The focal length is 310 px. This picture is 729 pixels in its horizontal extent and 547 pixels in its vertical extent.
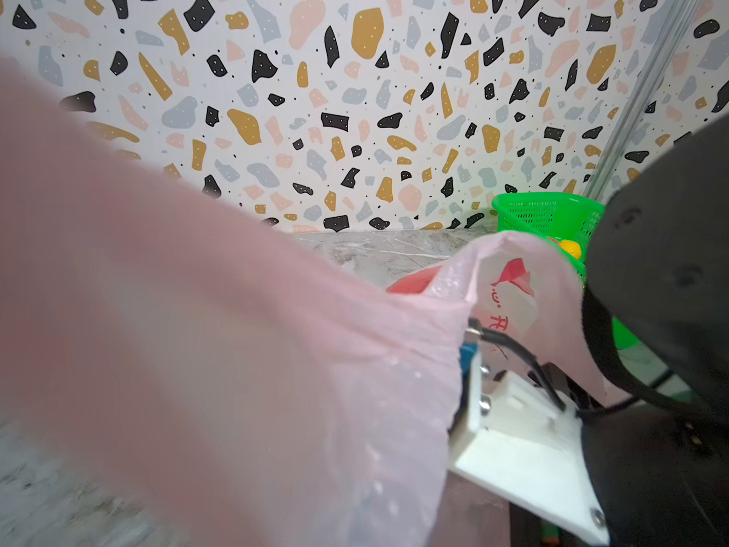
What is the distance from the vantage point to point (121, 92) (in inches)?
19.47

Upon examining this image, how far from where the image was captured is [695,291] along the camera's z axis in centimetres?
5.7

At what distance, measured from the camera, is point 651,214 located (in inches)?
2.89

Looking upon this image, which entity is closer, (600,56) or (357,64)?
(357,64)

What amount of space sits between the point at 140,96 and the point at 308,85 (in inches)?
10.29

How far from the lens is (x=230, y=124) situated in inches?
21.73

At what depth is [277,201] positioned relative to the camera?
2.106 feet

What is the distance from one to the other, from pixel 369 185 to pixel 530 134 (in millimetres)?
377

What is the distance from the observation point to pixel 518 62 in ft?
1.974

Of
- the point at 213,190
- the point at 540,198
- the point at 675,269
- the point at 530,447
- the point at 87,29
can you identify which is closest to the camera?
the point at 675,269

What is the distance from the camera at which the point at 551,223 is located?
0.702 m

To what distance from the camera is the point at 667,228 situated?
0.223ft

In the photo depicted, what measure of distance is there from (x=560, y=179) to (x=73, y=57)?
958mm

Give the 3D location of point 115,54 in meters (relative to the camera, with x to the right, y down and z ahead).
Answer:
(-0.359, -0.295, 0.471)

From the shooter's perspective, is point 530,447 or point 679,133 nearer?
point 530,447

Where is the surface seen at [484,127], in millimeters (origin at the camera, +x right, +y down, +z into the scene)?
(256, -288, 657)

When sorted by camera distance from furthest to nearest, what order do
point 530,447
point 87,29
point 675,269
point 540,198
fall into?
point 540,198
point 87,29
point 530,447
point 675,269

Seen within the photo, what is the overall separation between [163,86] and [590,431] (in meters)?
0.650

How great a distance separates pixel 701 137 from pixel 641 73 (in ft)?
2.842

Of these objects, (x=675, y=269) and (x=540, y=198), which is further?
(x=540, y=198)

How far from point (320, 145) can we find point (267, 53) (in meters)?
0.153

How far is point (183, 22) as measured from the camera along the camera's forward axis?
47.0cm

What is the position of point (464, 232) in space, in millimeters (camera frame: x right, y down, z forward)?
(236, -88, 715)
